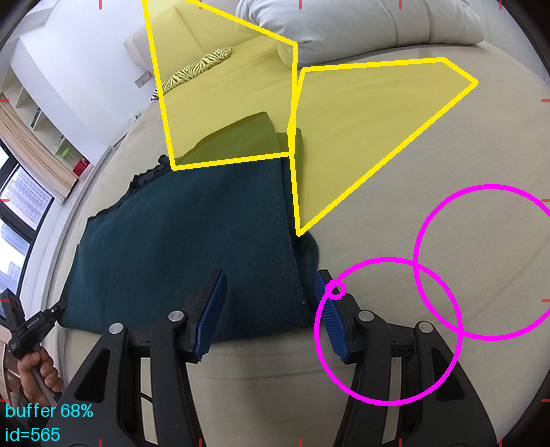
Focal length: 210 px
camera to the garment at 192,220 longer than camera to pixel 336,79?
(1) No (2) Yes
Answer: 1
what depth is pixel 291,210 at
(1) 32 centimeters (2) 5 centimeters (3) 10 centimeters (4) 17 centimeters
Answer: 4
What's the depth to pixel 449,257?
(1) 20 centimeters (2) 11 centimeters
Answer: 2
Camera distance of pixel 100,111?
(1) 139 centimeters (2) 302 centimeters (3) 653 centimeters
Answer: 1
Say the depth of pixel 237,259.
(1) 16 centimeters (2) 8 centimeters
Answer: 1
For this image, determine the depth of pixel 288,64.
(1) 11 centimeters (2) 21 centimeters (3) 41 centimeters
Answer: 3
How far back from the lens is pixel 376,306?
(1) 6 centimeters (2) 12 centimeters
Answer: 2
